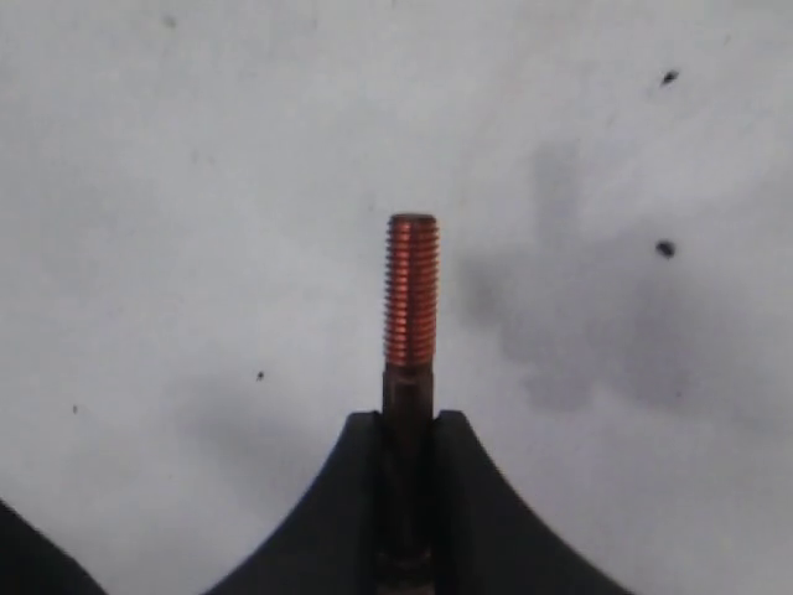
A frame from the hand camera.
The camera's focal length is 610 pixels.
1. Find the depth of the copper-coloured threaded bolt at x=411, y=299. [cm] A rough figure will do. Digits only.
10
